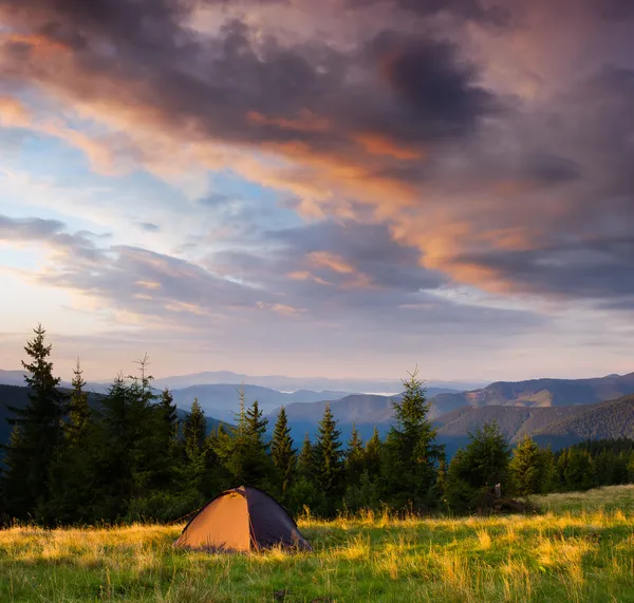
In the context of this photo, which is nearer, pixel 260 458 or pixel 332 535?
pixel 332 535

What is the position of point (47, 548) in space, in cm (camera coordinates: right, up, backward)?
(-647, -592, -1047)

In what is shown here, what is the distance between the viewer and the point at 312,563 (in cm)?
906

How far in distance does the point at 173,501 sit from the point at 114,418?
9608mm

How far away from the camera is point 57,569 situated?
8.66 m

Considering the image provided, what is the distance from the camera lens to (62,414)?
37562 millimetres

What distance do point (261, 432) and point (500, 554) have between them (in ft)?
125

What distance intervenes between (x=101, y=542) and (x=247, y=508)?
4062 mm

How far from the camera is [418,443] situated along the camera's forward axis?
33875mm

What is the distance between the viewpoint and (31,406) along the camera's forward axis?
3706cm

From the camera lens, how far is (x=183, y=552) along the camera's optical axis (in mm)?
10938

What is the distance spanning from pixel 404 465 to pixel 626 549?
84.7ft

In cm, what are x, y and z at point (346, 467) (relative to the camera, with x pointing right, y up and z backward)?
(427, -2438, -6425)

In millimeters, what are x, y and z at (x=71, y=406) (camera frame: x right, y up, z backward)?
(-21848, -9303, -38875)

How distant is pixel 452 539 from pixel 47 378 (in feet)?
121

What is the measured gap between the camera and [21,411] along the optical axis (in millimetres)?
36656

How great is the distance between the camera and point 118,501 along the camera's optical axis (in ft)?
92.6

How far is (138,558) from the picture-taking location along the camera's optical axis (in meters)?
8.78

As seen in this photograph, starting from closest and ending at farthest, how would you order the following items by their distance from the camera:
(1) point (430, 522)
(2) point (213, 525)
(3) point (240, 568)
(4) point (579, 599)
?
1. (4) point (579, 599)
2. (3) point (240, 568)
3. (2) point (213, 525)
4. (1) point (430, 522)

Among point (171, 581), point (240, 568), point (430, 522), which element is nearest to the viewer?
point (171, 581)

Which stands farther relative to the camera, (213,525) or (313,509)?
(313,509)

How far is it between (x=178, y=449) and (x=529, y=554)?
35.1 meters
